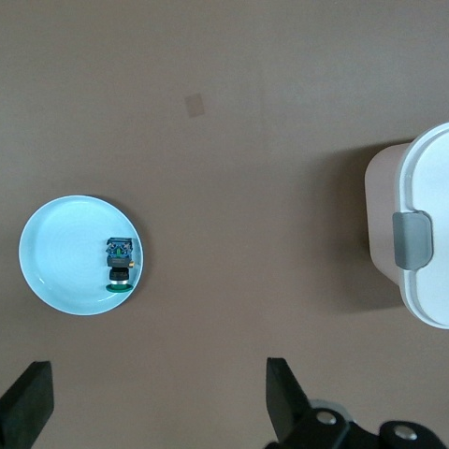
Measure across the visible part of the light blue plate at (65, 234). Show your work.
Actual size ≈ 18.5 cm
Opposite edges: (19, 255), (142, 255)
Size in pixels = 142 - 19 = 123 px
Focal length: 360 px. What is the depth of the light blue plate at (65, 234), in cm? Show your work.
Depth = focal length × actual size / size in pixels = 360 × 18.5 / 123 = 54.1 cm
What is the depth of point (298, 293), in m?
0.566
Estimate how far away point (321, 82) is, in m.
0.505
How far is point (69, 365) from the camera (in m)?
0.591
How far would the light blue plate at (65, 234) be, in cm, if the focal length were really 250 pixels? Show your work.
Depth = focal length × actual size / size in pixels = 250 × 18.5 / 123 = 37.6 cm
